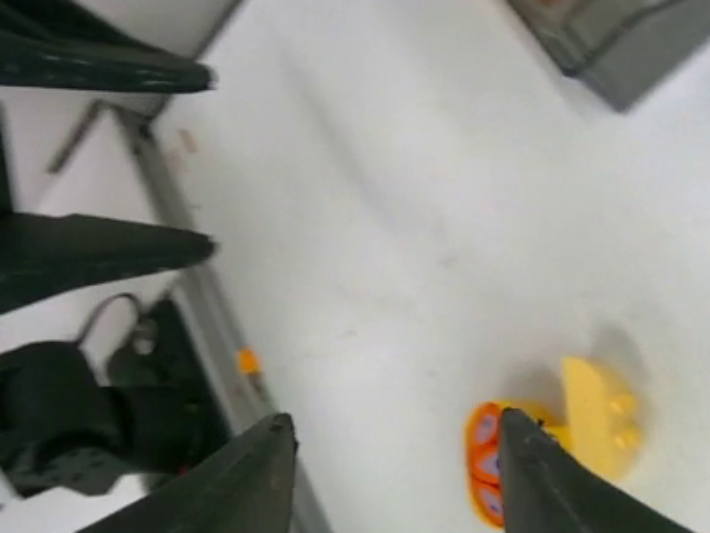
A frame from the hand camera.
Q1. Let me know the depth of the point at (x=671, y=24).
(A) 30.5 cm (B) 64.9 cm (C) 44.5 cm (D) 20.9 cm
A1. A

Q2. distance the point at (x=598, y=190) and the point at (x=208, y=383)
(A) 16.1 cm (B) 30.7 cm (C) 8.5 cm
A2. B

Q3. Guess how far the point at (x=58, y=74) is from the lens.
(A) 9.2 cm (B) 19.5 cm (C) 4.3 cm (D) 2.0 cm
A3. B

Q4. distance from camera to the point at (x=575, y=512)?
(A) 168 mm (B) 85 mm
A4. B

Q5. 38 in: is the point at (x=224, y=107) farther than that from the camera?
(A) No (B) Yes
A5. A

